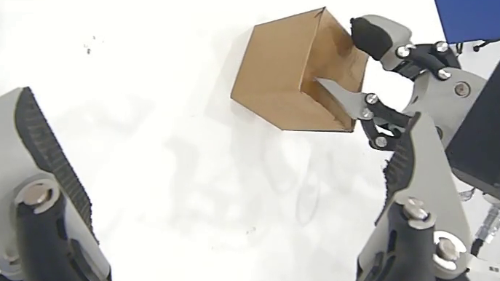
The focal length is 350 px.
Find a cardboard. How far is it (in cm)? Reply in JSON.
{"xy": [290, 52], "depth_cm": 28.6}
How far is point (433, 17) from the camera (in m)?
0.652
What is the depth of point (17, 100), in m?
0.091
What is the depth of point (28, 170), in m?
0.079
